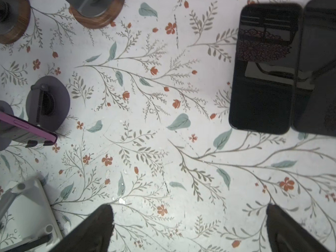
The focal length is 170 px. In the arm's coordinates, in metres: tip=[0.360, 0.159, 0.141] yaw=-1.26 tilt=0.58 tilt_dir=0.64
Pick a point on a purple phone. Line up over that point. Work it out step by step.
Purple phone: pixel (10, 127)
Where the gripper would land: (208, 167)
Offset right in the picture: about -0.234 m
Offset up in the picture: about 0.051 m
Picture right, in the arm's axes = (cos(yaw), sin(yaw)) = (cos(-1.26), sin(-1.26)) = (0.306, -0.952)
Picture up, in the arm's axes = (-sin(yaw), cos(yaw)) = (0.952, 0.306)
Move = offset right * picture right + offset up * picture up = -0.234 * (0.306, -0.952) + 0.051 * (0.952, 0.306) = (-0.023, 0.238) m
New position = tip + move = (0.360, 0.159) + (-0.023, 0.238) = (0.337, 0.397) m
Distance to move = sqrt((-0.023)^2 + 0.238^2) = 0.239 m
Lined up before the move (within 0.02 m)? 0.239 >= 0.02, so no
